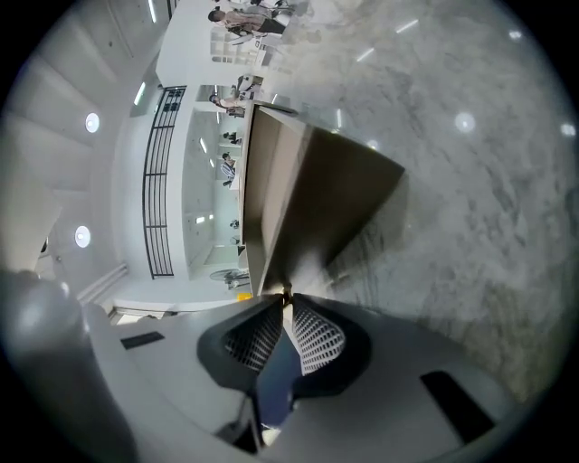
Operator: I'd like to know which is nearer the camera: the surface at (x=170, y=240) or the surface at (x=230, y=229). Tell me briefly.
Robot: The surface at (x=170, y=240).
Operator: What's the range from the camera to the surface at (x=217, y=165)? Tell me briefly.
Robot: Maybe 19.8 ft.
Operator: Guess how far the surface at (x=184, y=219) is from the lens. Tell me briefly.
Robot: Around 10.8 ft.
